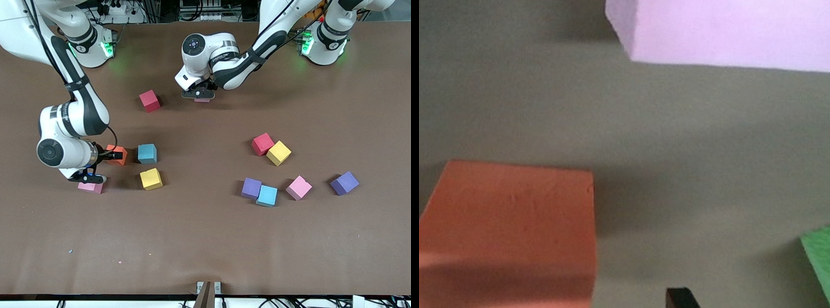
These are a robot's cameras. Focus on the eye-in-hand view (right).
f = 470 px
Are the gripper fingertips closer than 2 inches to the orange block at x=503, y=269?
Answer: Yes.
